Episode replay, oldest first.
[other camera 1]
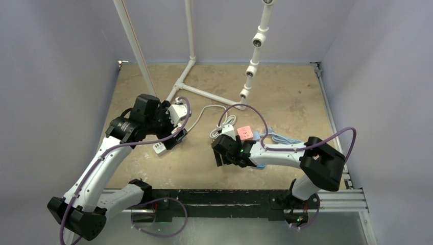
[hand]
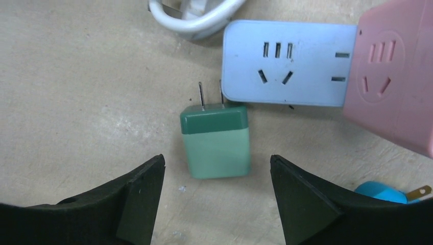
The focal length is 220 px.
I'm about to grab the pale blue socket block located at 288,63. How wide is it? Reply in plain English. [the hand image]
About 0.04 m across.
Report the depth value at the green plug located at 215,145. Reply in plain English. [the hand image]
It's about 0.14 m away.
